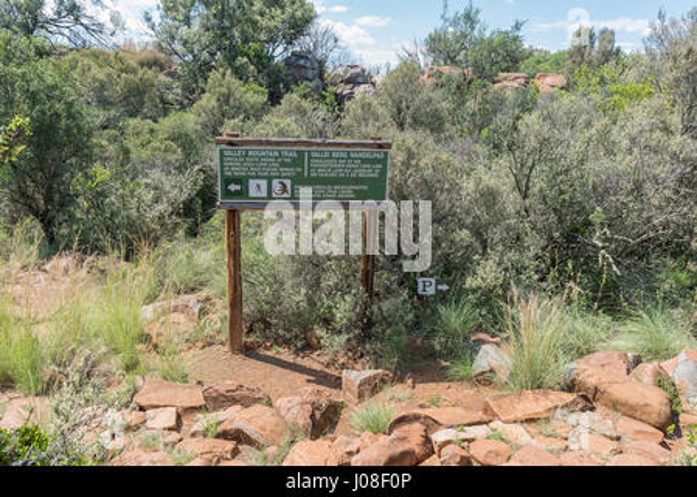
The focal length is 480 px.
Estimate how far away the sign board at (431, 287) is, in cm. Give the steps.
Edges: (417, 287), (449, 287)
Real size ≈ 33.5 cm
Size in pixels = 449 − 417 = 32 px
Depth = focal length × real size ÷ size in pixels = 480 × 33.5 ÷ 32 = 502.5 cm
